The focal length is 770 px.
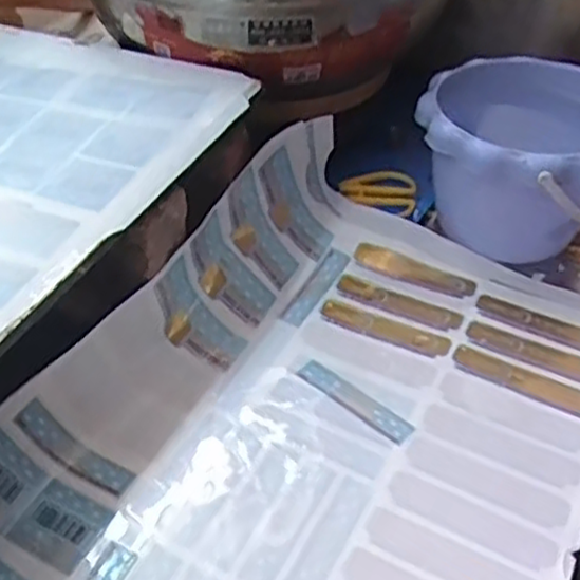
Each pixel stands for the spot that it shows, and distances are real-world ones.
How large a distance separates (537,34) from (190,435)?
0.493m

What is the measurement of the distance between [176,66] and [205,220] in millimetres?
127

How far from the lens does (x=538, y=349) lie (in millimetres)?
544

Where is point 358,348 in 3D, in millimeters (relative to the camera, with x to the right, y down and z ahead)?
(47, 40, 540)

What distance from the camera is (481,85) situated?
0.638 metres

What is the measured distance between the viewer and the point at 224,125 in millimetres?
493

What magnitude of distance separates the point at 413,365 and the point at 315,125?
0.612 ft

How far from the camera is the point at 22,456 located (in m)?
0.444

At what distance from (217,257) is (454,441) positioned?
7.77 inches

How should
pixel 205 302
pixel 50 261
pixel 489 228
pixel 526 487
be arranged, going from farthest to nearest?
pixel 489 228 → pixel 205 302 → pixel 526 487 → pixel 50 261

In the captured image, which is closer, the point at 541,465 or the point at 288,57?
the point at 541,465

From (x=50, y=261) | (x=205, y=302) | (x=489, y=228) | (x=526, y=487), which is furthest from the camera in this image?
(x=489, y=228)

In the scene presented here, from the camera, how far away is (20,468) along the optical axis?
1.455 feet

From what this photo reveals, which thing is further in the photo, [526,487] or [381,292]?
[381,292]

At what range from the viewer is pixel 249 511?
440mm

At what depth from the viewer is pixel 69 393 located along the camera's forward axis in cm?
46.1

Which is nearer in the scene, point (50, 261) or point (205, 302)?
point (50, 261)

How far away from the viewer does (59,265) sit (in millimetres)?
397

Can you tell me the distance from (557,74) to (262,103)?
9.08 inches

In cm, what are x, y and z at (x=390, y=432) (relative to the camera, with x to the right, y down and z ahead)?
(6.2, 8.8, 48.6)

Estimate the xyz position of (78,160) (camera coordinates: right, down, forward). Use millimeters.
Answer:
(-131, -80, 467)

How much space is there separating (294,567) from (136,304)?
183 mm

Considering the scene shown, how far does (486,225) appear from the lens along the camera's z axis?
58.5cm
